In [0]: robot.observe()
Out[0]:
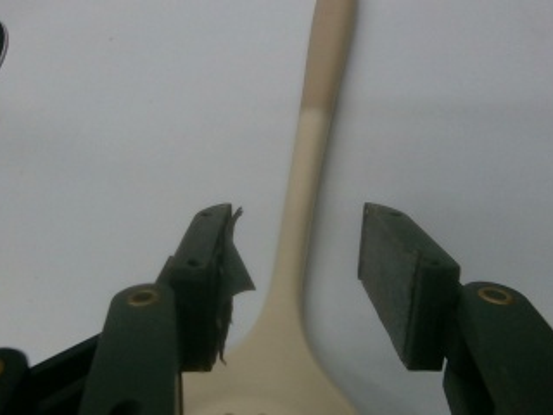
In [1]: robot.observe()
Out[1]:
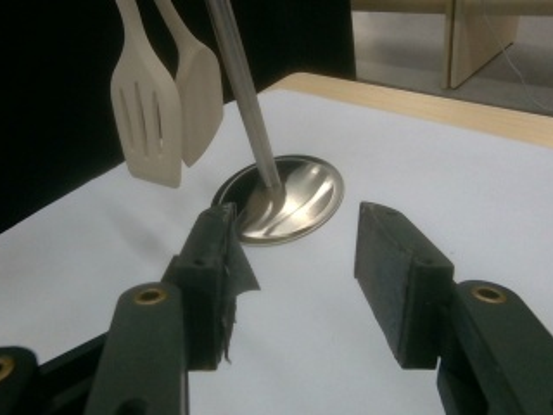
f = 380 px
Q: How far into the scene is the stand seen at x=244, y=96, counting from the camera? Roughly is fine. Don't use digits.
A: thirty-three centimetres
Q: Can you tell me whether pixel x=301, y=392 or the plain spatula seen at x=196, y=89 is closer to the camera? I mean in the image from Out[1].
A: pixel x=301, y=392
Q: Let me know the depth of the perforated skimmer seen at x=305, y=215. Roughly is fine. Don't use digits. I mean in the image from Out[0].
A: seventeen centimetres
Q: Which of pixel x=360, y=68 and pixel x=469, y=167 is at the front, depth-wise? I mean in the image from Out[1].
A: pixel x=469, y=167
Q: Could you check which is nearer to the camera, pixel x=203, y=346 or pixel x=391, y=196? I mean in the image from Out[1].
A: pixel x=203, y=346
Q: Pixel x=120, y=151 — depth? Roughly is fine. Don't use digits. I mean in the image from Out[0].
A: twenty-three centimetres
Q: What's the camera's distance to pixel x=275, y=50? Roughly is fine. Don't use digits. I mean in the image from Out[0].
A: twenty-three centimetres
